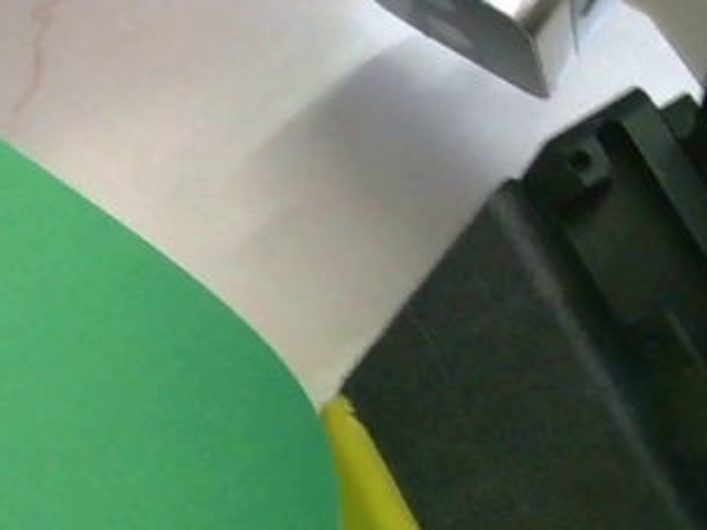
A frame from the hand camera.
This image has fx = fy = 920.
- Depth reading at the surface at (277, 175)?
- 17.7 cm
- Camera distance of the surface at (654, 368)?
- 11.4 cm
- How far does the camera sit from the surface at (282, 445)?
- 15.5 cm
- How far is the surface at (347, 461) from me, looking through this camera?
- 12.4 cm
- From the camera, how far is the surface at (559, 198)?
- 11.9 cm
- what depth is the surface at (603, 456) at
- 10.9 cm
